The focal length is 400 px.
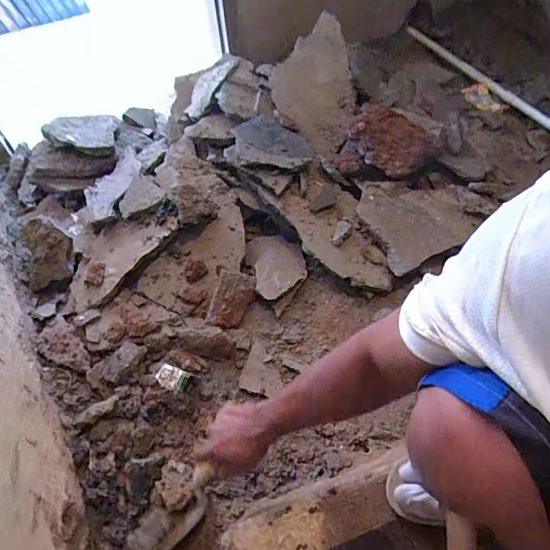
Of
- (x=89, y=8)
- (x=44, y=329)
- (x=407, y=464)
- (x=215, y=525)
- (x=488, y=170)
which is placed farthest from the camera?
(x=89, y=8)

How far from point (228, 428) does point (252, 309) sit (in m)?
0.322

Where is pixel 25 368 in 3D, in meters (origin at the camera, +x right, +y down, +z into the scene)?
(-0.434, 0.163, 0.703)

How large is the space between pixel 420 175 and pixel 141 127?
81.3 centimetres

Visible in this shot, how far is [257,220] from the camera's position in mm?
1002

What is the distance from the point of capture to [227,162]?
95.3cm

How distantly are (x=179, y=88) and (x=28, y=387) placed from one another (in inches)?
32.42

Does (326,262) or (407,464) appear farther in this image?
(326,262)

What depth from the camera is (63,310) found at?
0.889m

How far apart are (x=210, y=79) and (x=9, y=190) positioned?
0.637m

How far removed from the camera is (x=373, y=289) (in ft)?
2.953

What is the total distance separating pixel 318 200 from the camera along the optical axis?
0.948m

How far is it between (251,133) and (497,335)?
2.757 feet

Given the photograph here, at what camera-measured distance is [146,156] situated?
1129 millimetres

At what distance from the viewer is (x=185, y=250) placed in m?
0.912

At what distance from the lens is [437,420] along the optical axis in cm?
24.6

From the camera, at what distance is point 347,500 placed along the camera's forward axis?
0.567m

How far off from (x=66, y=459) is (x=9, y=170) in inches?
33.26

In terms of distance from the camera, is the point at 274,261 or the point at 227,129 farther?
the point at 227,129

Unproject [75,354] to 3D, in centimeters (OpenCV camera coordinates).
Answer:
(-39.8, 15.9, 80.6)

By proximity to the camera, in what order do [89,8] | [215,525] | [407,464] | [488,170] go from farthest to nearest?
[89,8] > [488,170] > [215,525] > [407,464]

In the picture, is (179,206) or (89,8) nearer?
(179,206)

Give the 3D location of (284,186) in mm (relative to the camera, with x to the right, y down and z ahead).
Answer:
(21, -205, 936)
